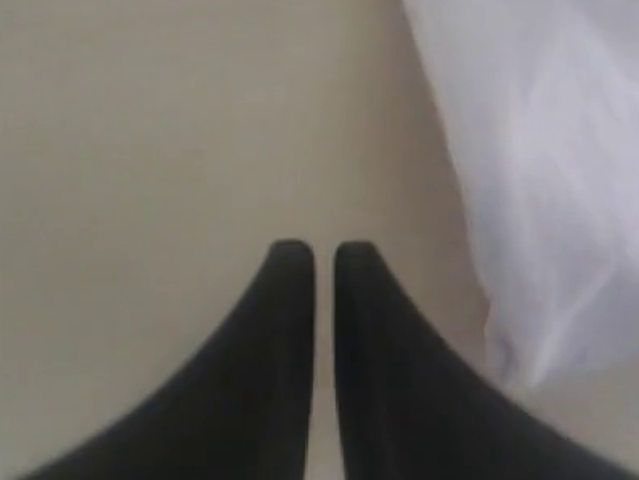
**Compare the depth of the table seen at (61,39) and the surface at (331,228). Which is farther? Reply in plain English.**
Given the table seen at (61,39) and the surface at (331,228), the farther one from the lens is the surface at (331,228).

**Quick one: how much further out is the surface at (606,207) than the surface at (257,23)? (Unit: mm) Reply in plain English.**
The extra depth of the surface at (606,207) over the surface at (257,23) is 46 mm.

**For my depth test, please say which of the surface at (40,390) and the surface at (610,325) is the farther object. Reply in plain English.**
Comparing how far the surface at (40,390) and the surface at (610,325) are from the camera, the farther is the surface at (610,325).

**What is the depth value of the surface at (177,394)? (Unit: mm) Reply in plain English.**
The surface at (177,394) appears at a camera distance of 80 mm.

